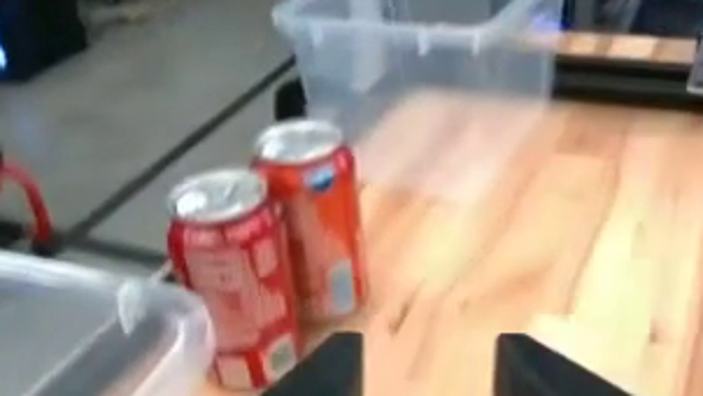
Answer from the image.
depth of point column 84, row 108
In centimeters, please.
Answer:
Somewhere near 303.8 cm.
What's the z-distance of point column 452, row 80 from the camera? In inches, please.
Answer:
I'd estimate 21.9 in.
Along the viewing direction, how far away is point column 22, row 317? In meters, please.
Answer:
Point column 22, row 317 sits about 0.422 m away.
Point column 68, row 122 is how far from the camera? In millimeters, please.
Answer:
2939 mm.
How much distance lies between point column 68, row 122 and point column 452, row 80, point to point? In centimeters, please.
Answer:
Looks like 266.2 cm.
